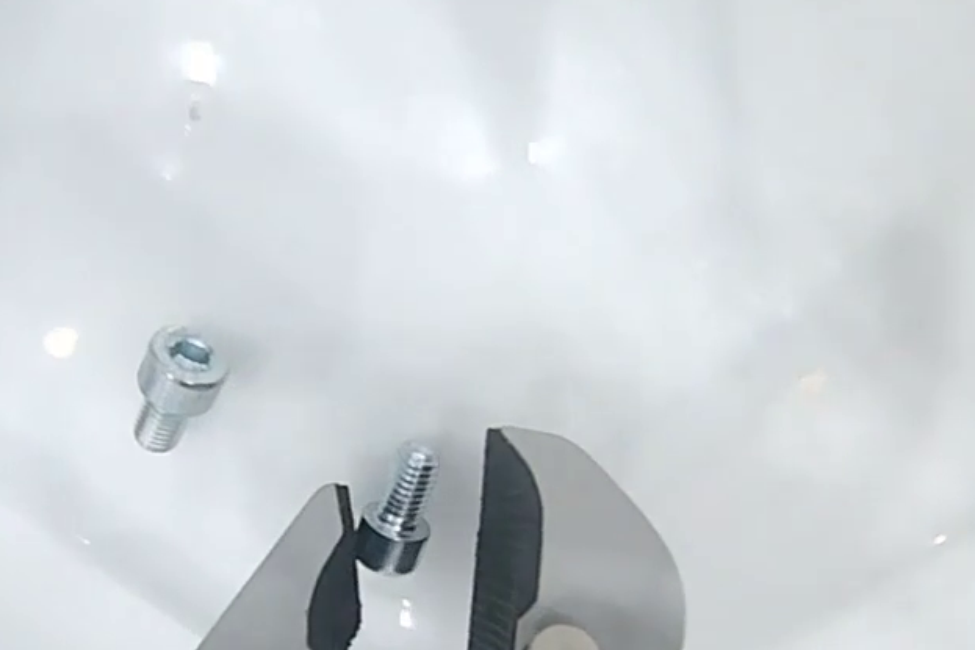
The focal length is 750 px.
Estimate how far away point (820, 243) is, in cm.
11.5
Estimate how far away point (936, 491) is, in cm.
13.7
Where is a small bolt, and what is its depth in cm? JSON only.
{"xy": [185, 371], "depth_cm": 13.1}
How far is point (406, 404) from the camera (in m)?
0.14
